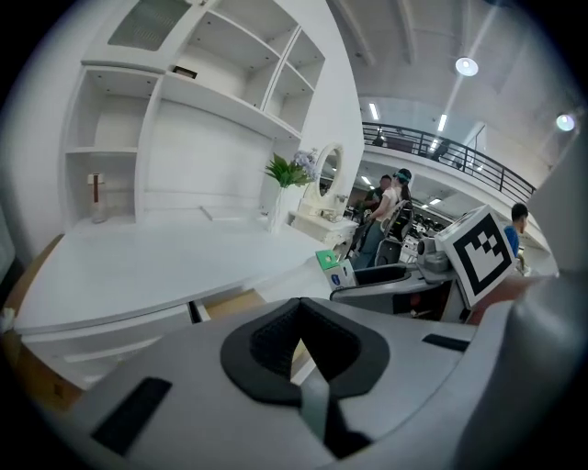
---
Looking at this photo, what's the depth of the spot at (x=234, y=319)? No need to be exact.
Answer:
72 mm
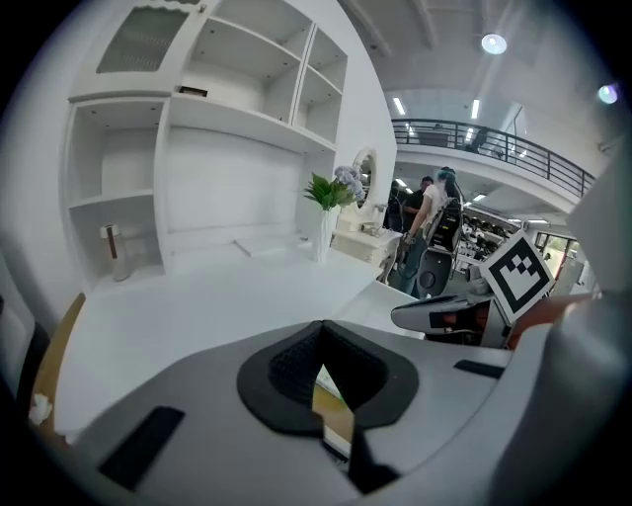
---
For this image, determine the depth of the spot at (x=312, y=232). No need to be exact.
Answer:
866 mm
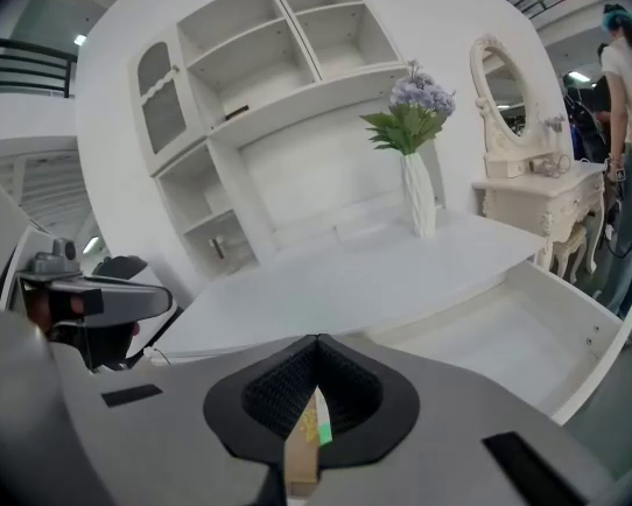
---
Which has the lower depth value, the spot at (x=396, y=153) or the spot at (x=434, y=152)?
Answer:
The spot at (x=434, y=152)
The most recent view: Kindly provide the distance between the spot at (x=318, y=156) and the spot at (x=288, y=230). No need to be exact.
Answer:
350 mm
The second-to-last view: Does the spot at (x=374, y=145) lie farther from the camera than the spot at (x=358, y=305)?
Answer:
Yep
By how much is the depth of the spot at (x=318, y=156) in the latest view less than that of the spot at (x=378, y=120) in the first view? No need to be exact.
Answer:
2384 mm
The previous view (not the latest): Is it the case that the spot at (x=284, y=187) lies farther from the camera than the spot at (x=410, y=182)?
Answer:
Nope
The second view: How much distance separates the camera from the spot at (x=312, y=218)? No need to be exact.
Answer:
847 mm
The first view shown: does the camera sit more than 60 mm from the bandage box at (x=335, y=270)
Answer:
Yep
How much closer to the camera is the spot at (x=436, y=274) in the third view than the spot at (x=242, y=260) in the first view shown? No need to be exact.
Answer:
93 mm
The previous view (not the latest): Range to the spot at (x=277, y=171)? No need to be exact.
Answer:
726 mm
